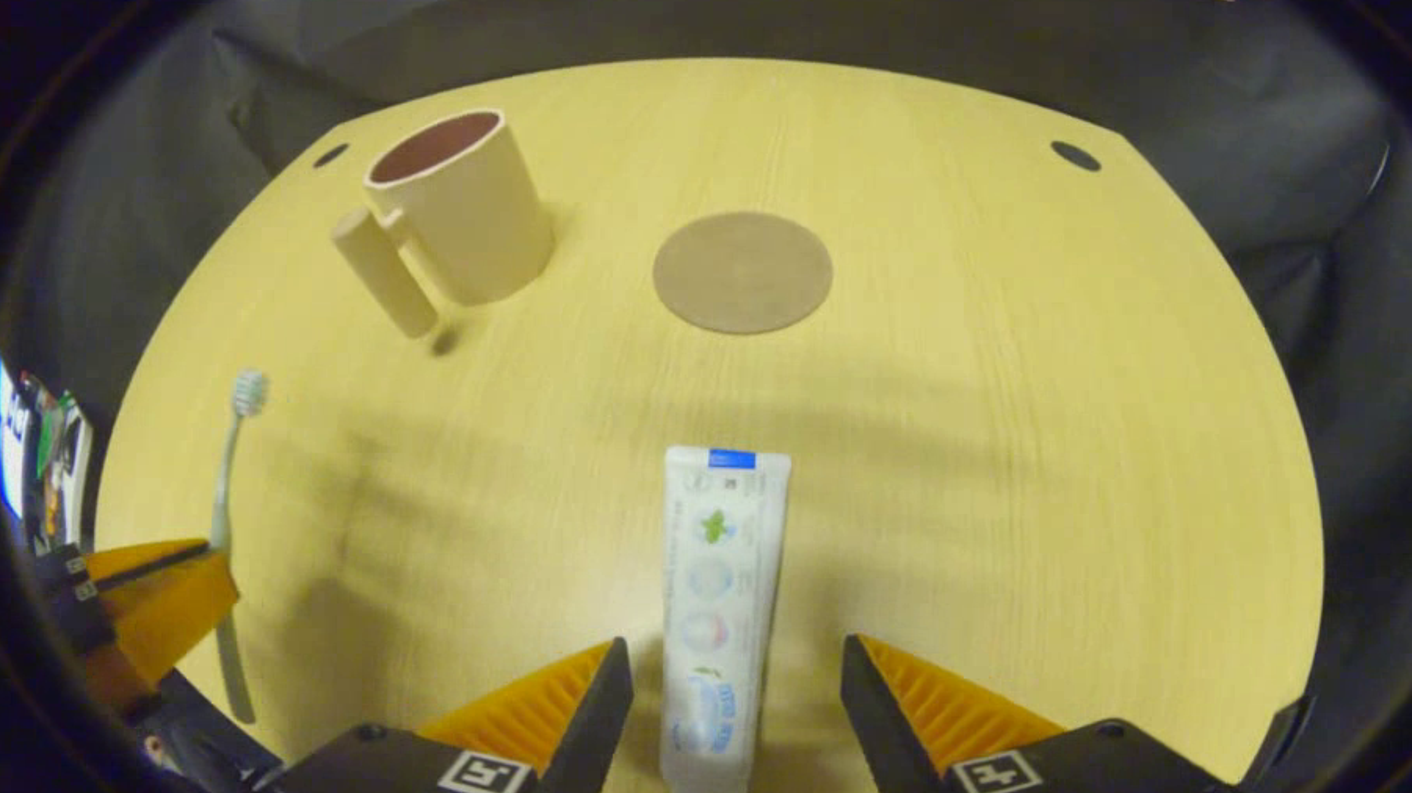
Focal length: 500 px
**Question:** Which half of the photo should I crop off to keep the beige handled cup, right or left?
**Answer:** right

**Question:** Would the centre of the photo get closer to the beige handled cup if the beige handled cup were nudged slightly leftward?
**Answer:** no

